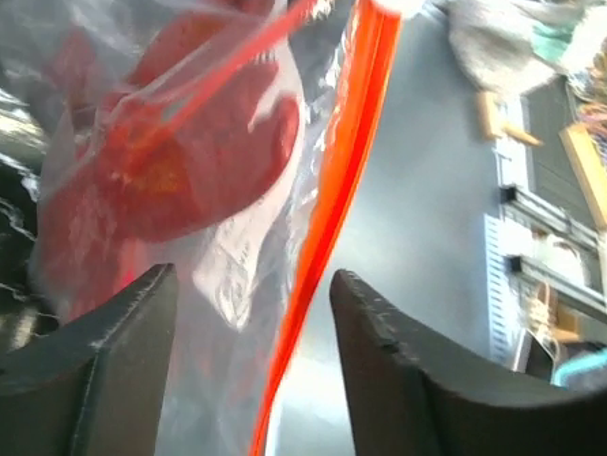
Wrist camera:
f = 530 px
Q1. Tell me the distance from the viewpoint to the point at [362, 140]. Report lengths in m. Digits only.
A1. 0.155

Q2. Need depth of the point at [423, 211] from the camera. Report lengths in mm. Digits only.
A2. 693

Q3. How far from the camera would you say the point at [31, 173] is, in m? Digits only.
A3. 0.387

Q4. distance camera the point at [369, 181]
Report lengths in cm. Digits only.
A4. 63.8

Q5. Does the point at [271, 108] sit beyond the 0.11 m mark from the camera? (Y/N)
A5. Y

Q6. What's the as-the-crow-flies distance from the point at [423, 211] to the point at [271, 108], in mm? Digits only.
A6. 560

